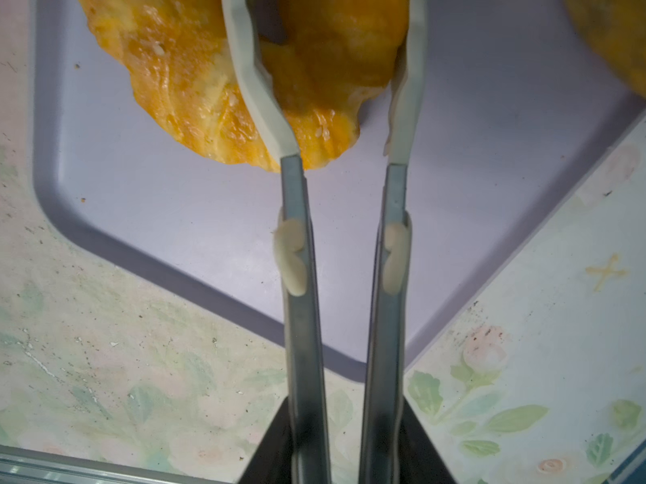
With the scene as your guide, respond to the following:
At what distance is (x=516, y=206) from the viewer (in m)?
0.15

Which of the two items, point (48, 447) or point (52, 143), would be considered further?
point (48, 447)

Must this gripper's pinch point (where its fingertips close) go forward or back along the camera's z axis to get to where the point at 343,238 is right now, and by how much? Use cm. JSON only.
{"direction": "forward", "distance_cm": 8.4}

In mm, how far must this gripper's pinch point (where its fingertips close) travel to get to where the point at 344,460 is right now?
240

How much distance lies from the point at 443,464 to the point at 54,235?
0.27 m

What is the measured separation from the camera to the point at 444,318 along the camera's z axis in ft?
0.61

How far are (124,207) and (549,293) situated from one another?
0.29m

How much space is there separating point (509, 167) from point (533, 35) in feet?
0.18

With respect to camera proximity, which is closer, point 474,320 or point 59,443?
point 474,320

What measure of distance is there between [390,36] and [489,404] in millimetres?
264

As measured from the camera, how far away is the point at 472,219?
160 mm

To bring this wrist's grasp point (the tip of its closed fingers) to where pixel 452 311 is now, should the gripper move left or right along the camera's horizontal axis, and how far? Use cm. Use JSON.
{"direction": "right", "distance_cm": 8.5}

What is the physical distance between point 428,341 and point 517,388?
98 millimetres

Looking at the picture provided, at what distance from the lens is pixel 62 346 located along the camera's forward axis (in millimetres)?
252

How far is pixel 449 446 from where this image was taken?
0.813 ft

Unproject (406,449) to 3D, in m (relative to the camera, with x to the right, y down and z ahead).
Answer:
(0.021, 0.047, 0.064)

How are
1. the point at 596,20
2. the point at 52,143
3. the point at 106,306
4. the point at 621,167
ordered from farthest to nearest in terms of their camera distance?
the point at 106,306, the point at 52,143, the point at 621,167, the point at 596,20

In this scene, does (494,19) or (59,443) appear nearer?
(494,19)

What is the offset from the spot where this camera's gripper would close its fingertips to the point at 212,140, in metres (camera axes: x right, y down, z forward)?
(-0.051, -0.093, 0.026)

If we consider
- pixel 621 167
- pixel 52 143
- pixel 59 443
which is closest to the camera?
pixel 621 167

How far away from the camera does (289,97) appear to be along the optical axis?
0.11 meters

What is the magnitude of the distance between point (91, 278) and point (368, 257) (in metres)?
0.21

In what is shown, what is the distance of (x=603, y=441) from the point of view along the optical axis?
22.4 cm

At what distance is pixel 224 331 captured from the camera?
0.22 m

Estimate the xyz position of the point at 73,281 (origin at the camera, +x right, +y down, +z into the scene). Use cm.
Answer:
(-19.1, 2.9, 22.2)

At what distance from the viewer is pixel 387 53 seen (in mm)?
103

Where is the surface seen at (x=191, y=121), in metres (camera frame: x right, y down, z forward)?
(-0.053, -0.046, 0.117)
